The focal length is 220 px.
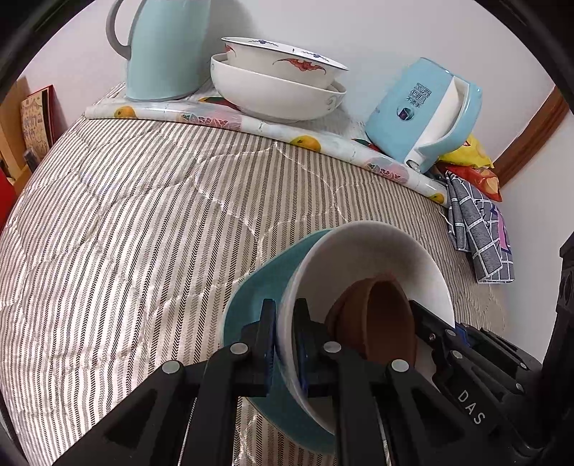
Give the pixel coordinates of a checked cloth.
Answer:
[481,237]

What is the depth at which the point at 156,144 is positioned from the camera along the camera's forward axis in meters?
0.198

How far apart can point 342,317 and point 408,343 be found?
5.9 cm

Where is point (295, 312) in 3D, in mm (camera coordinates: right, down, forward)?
(5, 28, 96)

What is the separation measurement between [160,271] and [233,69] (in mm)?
214

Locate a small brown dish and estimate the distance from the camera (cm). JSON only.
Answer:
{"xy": [377, 323], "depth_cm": 12.2}

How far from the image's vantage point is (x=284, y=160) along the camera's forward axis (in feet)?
0.789

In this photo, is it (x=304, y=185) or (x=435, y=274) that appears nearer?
(x=435, y=274)

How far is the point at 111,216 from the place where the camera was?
5.95 inches

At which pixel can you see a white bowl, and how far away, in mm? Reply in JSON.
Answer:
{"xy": [377, 258], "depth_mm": 136}

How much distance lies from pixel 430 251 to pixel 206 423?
0.311 m

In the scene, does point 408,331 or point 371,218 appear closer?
point 408,331

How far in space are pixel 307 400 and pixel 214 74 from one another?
309 millimetres

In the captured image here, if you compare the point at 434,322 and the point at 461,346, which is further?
the point at 434,322

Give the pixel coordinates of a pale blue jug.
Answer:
[161, 50]

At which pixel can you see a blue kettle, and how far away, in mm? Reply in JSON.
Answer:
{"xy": [423, 111], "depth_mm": 232}

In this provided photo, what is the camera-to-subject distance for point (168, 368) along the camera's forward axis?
0.208ft

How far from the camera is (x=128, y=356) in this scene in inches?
4.43

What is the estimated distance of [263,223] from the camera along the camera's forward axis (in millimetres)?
194

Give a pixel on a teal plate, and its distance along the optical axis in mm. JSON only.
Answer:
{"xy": [258, 287], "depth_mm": 126}

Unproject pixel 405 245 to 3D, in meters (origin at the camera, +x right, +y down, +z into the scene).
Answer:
(0.080, -0.003, 0.128)

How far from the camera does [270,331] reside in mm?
88

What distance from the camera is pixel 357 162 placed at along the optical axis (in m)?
0.266
